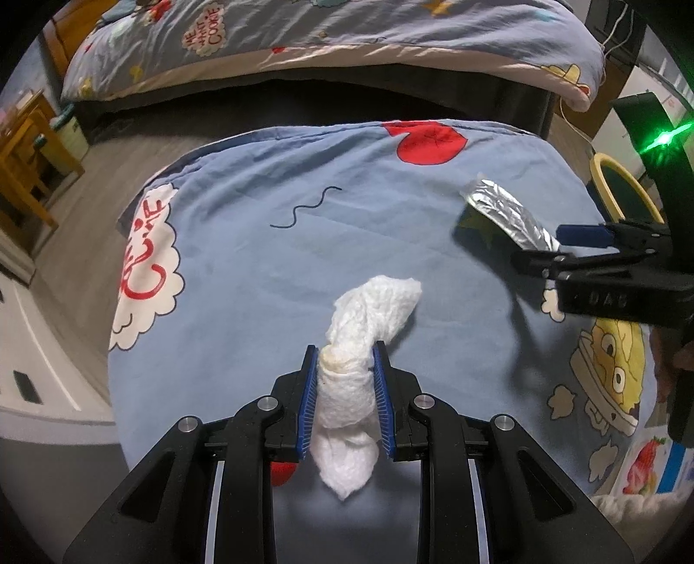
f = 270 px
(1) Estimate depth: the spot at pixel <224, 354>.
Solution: That's 149 mm.
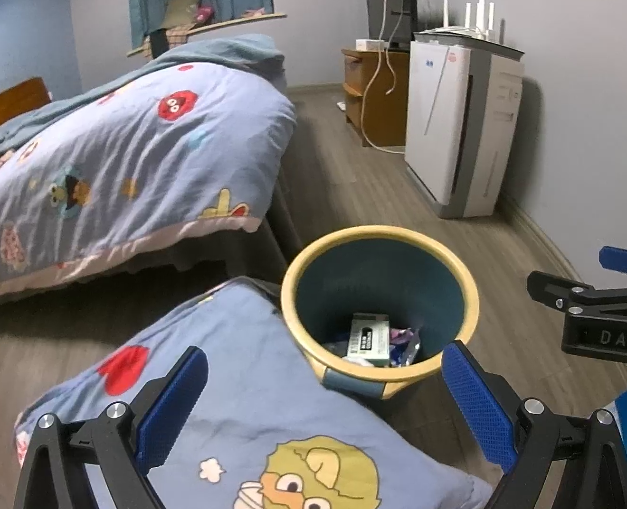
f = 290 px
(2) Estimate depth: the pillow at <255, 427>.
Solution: That's 273 mm.
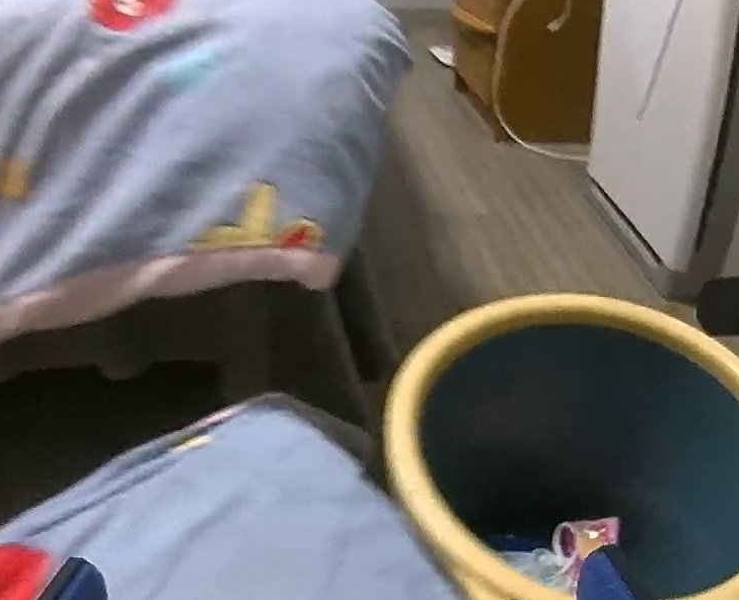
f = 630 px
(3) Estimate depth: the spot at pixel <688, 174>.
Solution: That's 814 mm.
